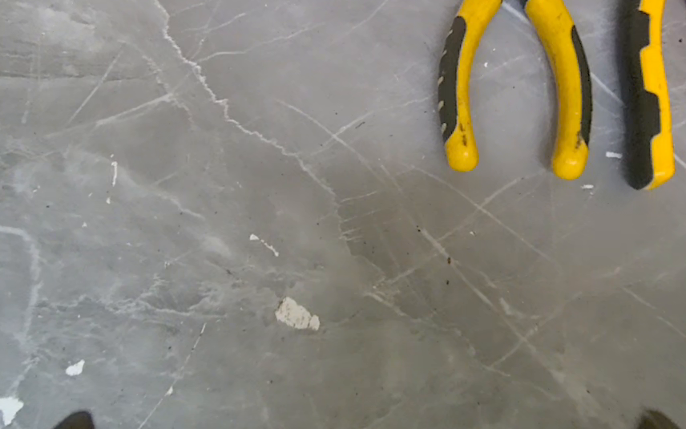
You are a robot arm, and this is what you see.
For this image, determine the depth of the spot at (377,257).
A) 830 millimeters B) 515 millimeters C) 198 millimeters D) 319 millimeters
C)
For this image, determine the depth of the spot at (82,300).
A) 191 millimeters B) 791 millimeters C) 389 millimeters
A)
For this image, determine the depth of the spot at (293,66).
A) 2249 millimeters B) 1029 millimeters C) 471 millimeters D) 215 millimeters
D)
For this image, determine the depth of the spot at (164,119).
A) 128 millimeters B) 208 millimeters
B)
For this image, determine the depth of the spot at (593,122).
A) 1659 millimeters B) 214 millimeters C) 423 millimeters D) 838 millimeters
B)
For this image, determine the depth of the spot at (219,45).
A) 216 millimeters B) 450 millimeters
A)
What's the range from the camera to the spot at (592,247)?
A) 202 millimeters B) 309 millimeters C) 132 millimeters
A)
